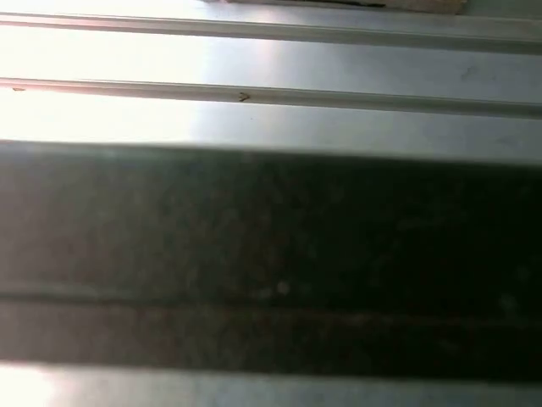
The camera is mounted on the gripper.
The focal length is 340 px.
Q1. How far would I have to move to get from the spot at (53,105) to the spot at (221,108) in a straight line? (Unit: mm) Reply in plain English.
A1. Straight line: 99mm.

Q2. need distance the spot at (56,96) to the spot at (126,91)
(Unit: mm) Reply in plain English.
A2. I get 41mm.

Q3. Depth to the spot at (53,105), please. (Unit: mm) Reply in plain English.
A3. Around 196mm.

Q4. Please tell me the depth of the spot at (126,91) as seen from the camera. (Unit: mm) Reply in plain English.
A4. Close to 199mm.

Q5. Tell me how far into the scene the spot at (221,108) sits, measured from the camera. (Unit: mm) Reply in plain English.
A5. It's 199mm away.

